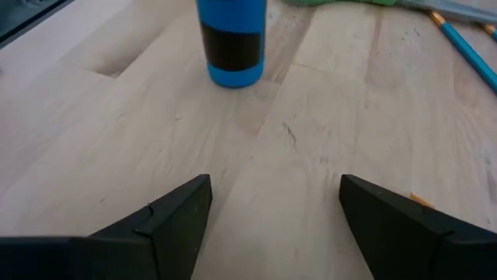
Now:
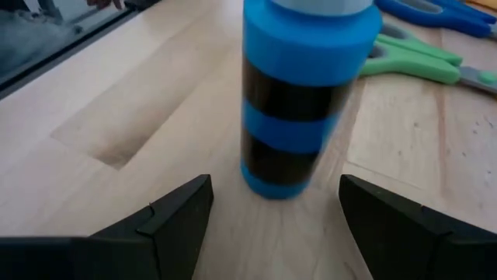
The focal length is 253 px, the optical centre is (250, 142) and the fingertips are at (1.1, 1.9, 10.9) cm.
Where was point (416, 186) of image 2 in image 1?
[345, 76]
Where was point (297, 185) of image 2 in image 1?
[250, 68]
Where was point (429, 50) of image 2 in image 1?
out of view
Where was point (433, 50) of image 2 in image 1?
out of view
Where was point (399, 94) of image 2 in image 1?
[344, 15]
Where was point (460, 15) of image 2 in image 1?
out of view
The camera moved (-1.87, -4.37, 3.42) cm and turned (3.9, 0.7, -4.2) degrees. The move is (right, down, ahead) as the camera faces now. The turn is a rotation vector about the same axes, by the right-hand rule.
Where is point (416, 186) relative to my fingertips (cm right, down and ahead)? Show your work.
In image 1: (345, 76)
Lens distortion: small
Without the rotation = (345, 76) rotated by (-3.9, -0.7, 4.2) degrees = (344, 101)
Parallax in y = 101 - 186 = -85 px
Pixels from centre = 101 - 142 = -41 px
Depth = (focal length × move down - pixels from centre × move ahead) / parallax = (253 × (-4.37) - (-41) × 3.42) / (-85) = (-1105.61 - (-140.22)) / (-85) = -965.39 / (-85) = 11.4 cm
Right of the camera = (x - centre x) × depth / focal length = (416 - 250) × 11.4 / 253 = 7.5 cm
Down from the camera = (y - centre y) × depth / focal length = (186 - 142) × 11.4 / 253 = 2.0 cm
Offset = (right, down, depth) - fingertips = (7.5, 2.0, 11.4) - (1.1, 1.9, 10.9) = (6.4, 0.1, 0.5) cm
Between the fingers? no
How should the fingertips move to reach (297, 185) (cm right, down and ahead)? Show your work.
In image 1: (250, 68)
Lens distortion: small
Without the rotation = (250, 68) rotated by (-3.9, -0.7, 4.2) degrees = (252, 86)
Parallax in y = 86 - 185 = -99 px
Pixels from centre = 86 - 142 = -56 px
Depth = (focal length × move down - pixels from centre × move ahead) / parallax = (253 × (-4.37) - (-56) × 3.42) / (-99) = (-1105.61 - (-191.52)) / (-99) = -914.09 / (-99) = 9.2 cm
Right of the camera = (x - centre x) × depth / focal length = (297 - 250) × 9.2 / 253 = 1.7 cm
Down from the camera = (y - centre y) × depth / focal length = (185 - 142) × 9.2 / 253 = 1.6 cm
Offset = (right, down, depth) - fingertips = (1.7, 1.6, 9.2) - (1.1, 1.9, 10.9) = (0.6, -0.3, -1.7) cm
Between the fingers? yes
